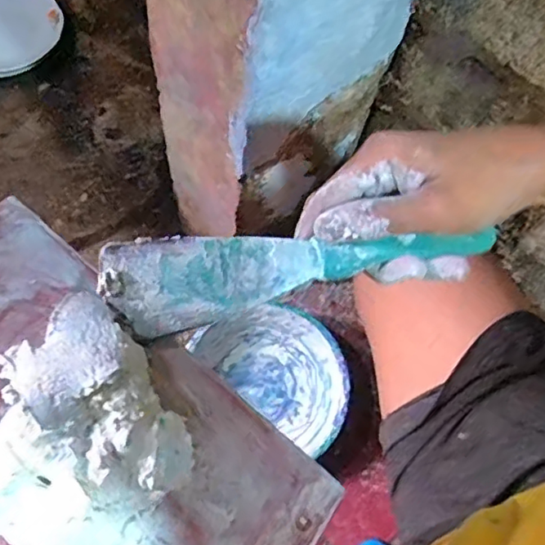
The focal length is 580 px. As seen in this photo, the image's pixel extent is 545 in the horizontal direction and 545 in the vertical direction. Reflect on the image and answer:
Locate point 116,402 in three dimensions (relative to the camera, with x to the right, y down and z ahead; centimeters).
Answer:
(-6.4, 5.3, 23.9)

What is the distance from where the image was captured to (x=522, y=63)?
456 mm

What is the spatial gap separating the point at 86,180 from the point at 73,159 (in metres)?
0.05

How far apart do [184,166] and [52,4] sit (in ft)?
1.95

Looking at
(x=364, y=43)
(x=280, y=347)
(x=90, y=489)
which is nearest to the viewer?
(x=90, y=489)

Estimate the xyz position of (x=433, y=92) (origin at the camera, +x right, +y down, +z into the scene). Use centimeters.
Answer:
(15.3, -17.1, 55.7)

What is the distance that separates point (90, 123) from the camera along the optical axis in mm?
968

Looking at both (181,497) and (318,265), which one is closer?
(181,497)

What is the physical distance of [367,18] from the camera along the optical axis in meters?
0.46

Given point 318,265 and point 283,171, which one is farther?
point 283,171

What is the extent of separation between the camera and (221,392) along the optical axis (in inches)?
11.22

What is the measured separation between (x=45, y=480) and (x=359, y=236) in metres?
0.17

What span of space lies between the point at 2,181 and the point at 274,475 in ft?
2.65

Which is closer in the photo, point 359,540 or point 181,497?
point 181,497

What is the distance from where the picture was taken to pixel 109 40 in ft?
3.27

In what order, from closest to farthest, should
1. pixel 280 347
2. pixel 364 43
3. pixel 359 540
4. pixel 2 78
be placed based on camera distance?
pixel 364 43, pixel 359 540, pixel 280 347, pixel 2 78

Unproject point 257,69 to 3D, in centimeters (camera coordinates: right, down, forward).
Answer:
(-1.0, -14.4, 40.6)

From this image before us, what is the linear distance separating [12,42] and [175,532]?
38.06 inches

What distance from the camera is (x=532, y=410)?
0.49 m

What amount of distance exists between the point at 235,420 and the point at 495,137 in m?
0.18

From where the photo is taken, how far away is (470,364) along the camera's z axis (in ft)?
1.70

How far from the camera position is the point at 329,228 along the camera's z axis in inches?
11.29

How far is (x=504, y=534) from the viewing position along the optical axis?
1.304ft
